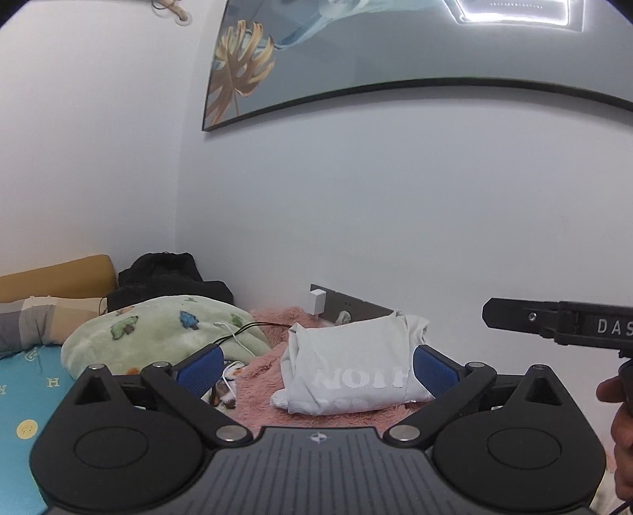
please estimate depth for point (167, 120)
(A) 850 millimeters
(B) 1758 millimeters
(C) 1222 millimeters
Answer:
C
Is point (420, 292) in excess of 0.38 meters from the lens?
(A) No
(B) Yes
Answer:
B
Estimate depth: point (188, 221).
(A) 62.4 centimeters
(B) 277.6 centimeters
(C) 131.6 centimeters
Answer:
C
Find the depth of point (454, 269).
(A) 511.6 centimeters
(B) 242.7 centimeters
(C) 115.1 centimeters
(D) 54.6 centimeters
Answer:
D
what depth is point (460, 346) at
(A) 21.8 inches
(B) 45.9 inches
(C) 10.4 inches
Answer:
A
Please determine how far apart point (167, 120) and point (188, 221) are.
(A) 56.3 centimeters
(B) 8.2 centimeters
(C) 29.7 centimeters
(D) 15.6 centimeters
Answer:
A
